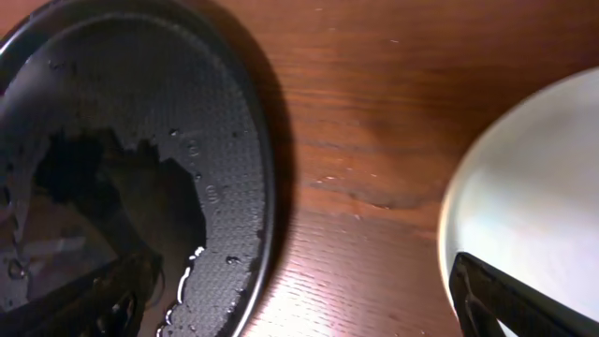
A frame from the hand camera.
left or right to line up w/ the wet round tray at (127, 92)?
Left

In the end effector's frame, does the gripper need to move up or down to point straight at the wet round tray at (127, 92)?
Up

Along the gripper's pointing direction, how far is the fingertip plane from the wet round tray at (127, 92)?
20 centimetres

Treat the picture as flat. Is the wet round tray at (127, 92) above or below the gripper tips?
Above

